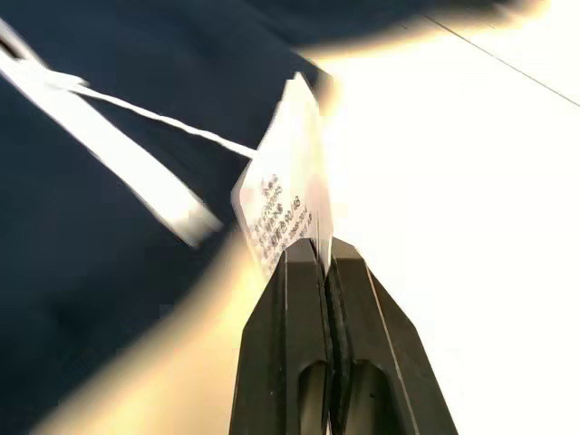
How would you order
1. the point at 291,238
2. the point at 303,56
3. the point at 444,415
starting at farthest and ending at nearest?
the point at 303,56 > the point at 291,238 > the point at 444,415

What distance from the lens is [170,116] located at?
17.1cm

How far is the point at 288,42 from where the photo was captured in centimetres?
21.0

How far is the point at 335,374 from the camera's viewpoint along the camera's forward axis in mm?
62

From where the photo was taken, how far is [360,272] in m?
0.072

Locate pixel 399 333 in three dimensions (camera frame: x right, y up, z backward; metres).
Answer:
(0.020, -0.021, -0.062)

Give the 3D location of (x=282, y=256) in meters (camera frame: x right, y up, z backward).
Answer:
(-0.001, -0.009, -0.077)

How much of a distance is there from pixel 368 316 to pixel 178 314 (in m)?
0.104

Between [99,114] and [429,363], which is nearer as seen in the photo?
[429,363]

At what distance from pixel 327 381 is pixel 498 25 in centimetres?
26.8

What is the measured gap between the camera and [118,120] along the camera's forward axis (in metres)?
0.169

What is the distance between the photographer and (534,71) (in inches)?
8.59

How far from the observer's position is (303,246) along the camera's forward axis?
0.265ft

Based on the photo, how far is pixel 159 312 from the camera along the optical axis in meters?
0.147

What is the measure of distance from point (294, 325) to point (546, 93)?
0.231m

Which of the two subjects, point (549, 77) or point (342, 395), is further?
point (549, 77)

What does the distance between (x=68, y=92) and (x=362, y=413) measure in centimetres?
19.0

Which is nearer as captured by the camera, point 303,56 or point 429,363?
point 429,363

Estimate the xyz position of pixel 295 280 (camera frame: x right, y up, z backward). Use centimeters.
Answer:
(0.2, -1.3, -7.0)

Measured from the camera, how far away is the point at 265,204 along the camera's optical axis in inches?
4.56

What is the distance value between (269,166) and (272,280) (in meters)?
0.051

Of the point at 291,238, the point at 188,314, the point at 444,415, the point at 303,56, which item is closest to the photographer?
the point at 444,415

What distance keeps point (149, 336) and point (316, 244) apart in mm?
95
